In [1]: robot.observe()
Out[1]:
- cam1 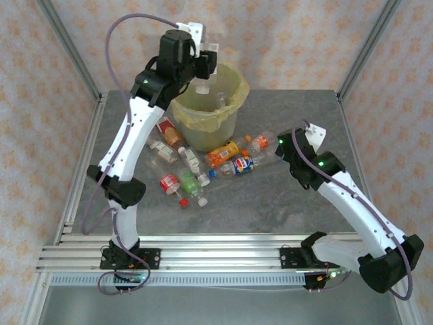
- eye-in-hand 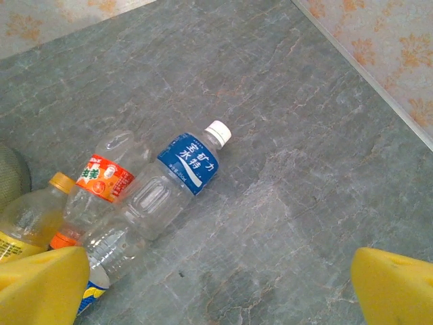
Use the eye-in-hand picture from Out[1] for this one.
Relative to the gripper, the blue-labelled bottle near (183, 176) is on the left.
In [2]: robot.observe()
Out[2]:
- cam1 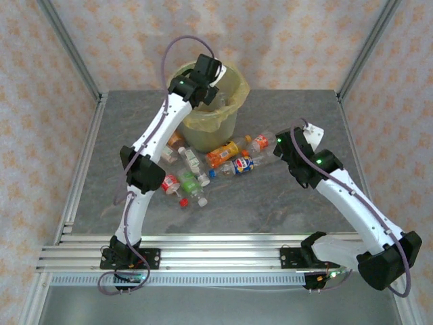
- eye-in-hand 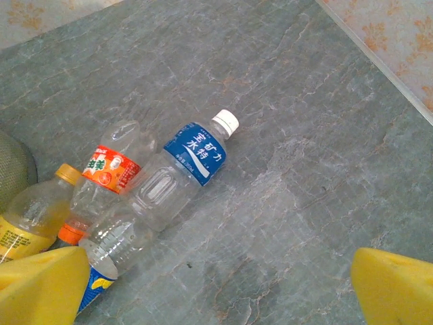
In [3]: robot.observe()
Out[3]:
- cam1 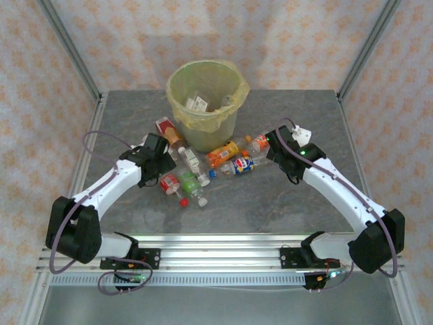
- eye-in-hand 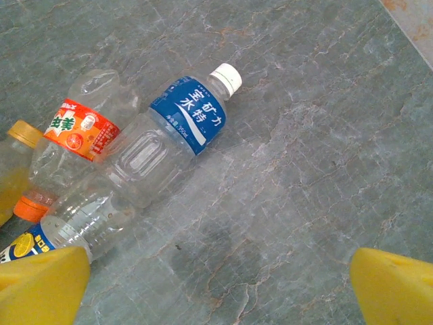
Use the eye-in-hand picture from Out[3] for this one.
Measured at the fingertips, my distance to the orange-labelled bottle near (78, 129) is 197 millimeters.
